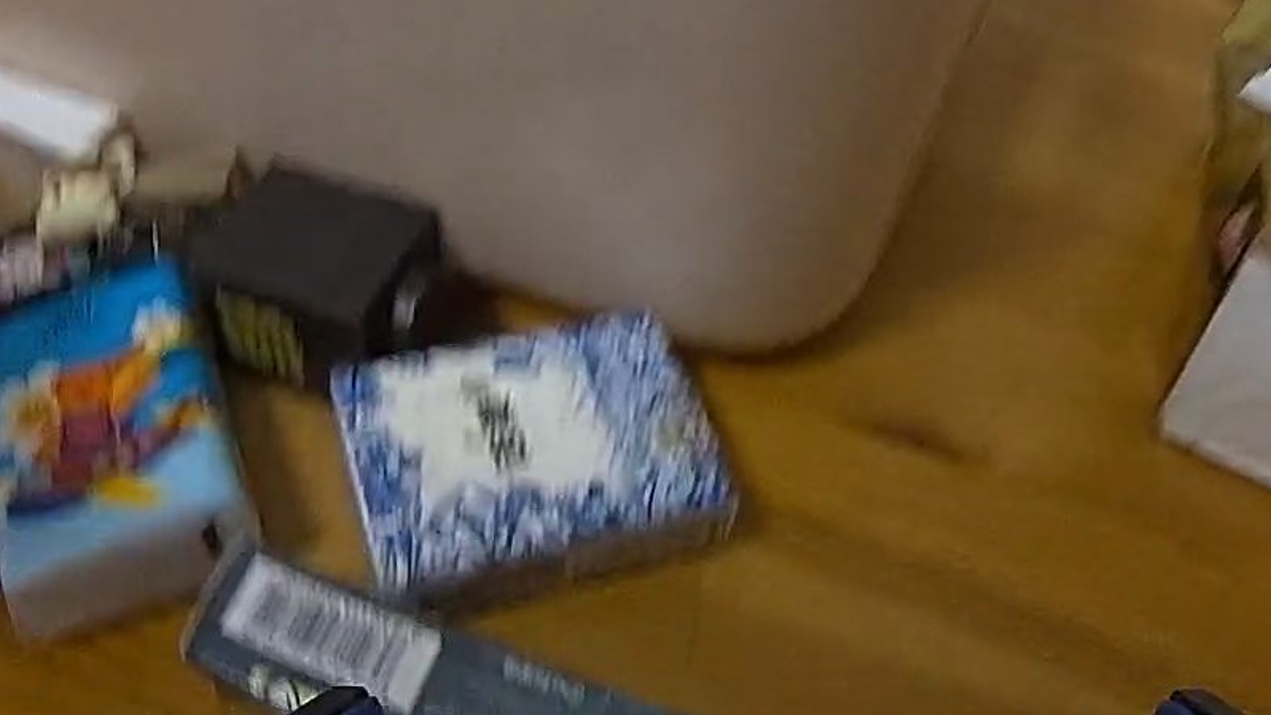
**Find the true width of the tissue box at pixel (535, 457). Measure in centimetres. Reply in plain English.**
The tissue box at pixel (535, 457) has a width of 6.3 centimetres.

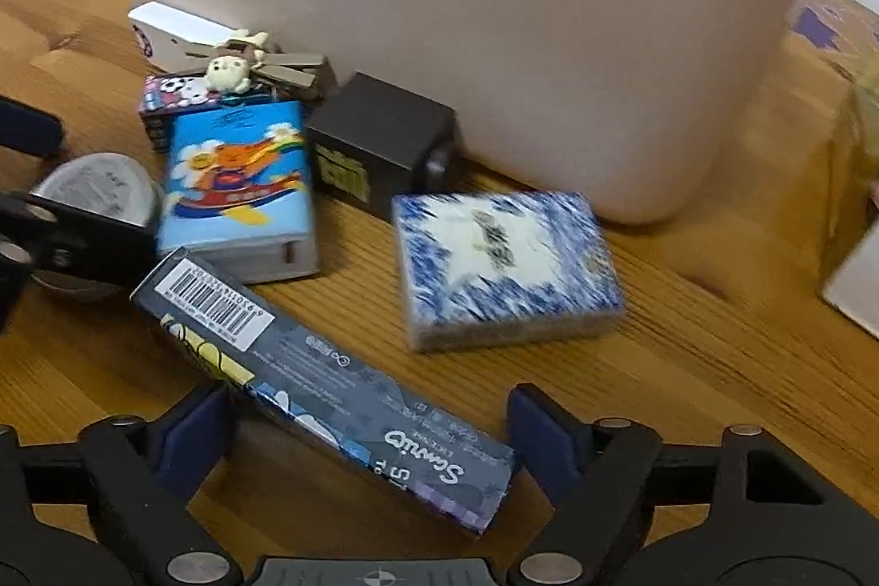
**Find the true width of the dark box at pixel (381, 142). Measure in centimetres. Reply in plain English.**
The dark box at pixel (381, 142) has a width of 4.9 centimetres.

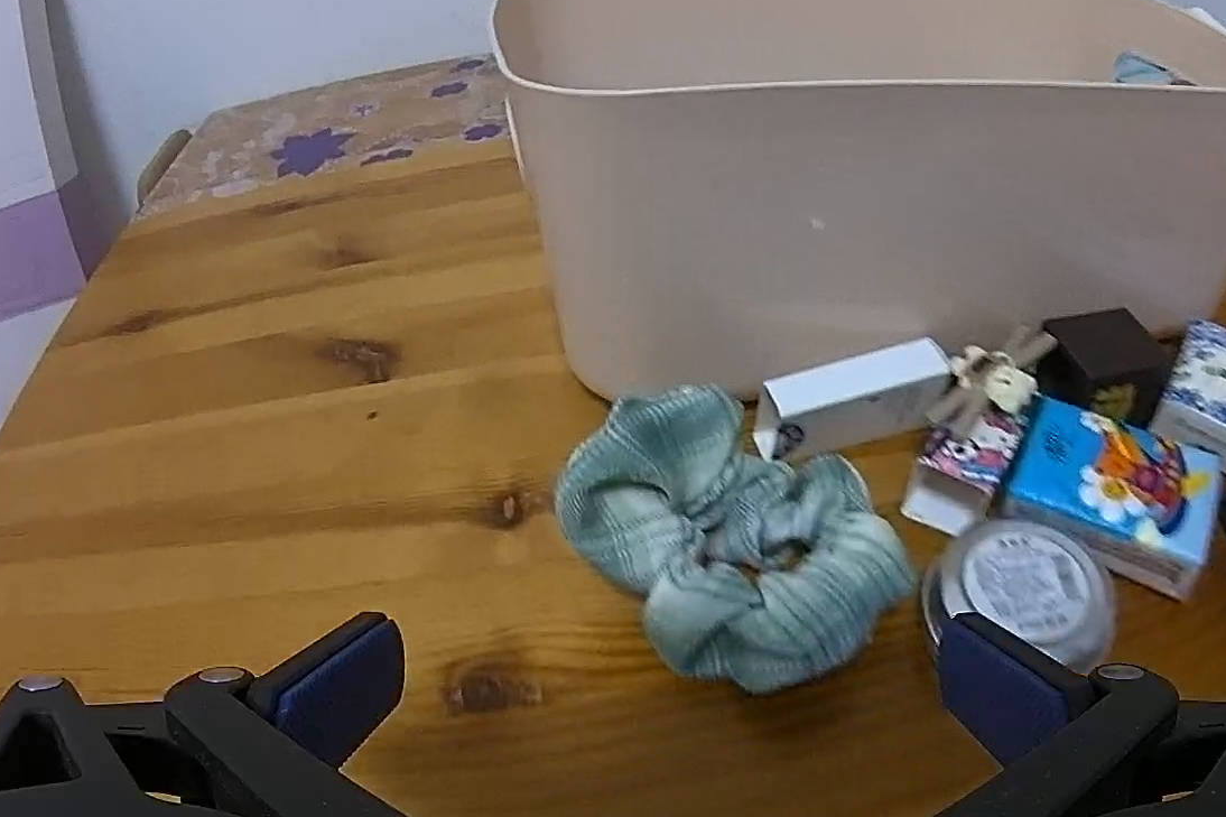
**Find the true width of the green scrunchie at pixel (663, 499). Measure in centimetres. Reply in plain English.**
The green scrunchie at pixel (663, 499) has a width of 8.5 centimetres.

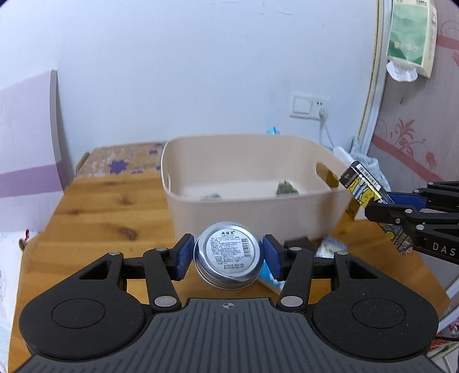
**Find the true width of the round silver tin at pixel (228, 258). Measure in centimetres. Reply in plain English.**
The round silver tin at pixel (228, 258) has a width of 4.5 centimetres.

